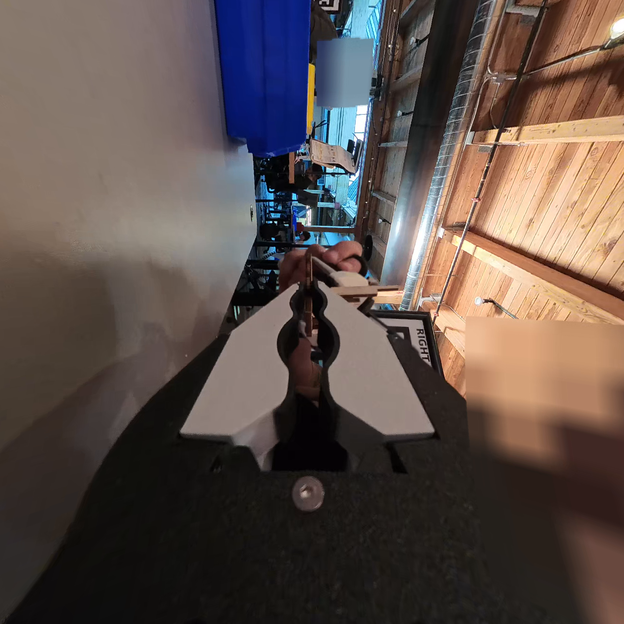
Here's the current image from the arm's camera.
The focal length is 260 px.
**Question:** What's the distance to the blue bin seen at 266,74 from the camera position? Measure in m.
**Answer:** Approximately 0.307 meters.

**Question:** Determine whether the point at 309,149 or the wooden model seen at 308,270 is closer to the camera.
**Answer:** The wooden model seen at 308,270.

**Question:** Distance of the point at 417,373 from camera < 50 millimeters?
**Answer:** No.

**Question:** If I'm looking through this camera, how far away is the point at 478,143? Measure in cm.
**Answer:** Approximately 330.7 centimeters.

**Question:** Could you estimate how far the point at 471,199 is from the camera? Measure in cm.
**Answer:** Approximately 391.7 centimeters.

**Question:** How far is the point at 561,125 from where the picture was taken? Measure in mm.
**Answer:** Approximately 2311 millimeters.

